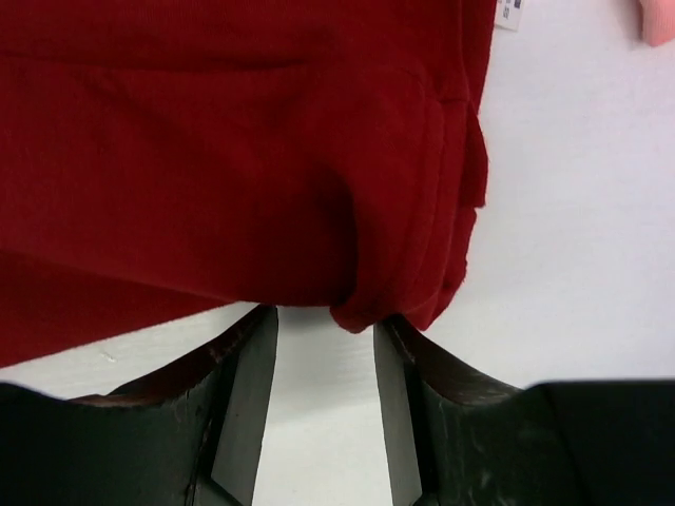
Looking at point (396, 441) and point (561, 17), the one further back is point (561, 17).
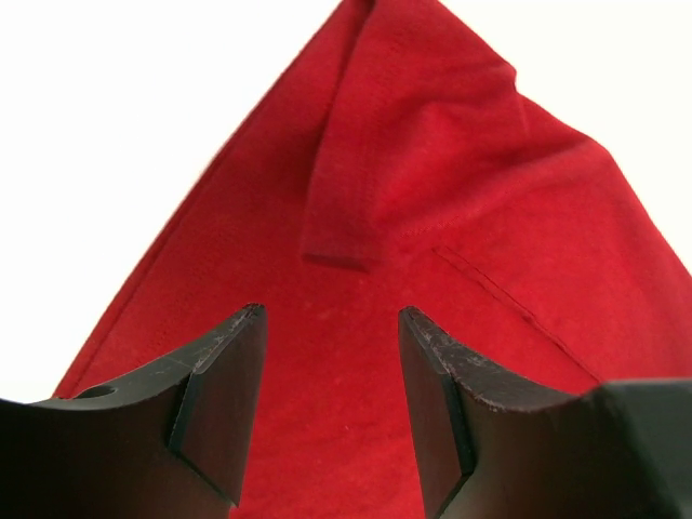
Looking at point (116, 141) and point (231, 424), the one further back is point (116, 141).
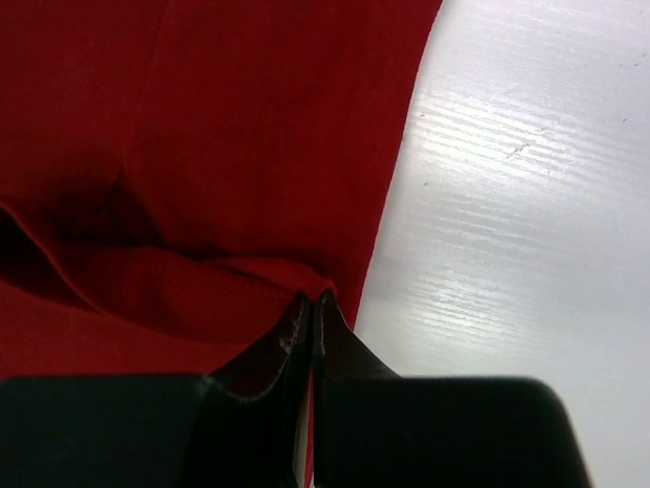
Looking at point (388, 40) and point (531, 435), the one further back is point (388, 40).
